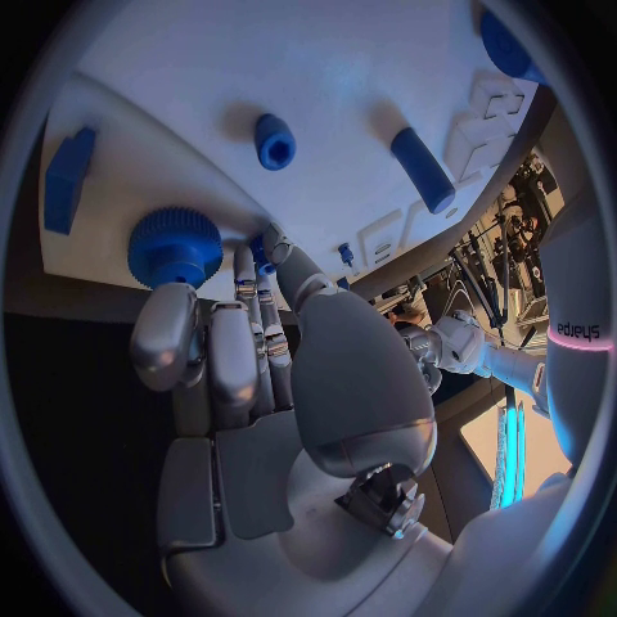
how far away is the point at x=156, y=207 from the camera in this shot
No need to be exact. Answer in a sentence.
I'd estimate 64 millimeters.
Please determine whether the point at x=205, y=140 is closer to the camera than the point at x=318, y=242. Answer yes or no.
Yes
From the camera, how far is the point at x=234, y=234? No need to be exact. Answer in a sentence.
Its depth is about 110 millimeters.
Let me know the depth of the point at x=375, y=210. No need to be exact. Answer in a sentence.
The depth is 145 millimeters.
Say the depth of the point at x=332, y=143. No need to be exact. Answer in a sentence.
I'd say 75 millimeters.
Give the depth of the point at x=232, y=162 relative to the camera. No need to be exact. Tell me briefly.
67 millimeters or so.
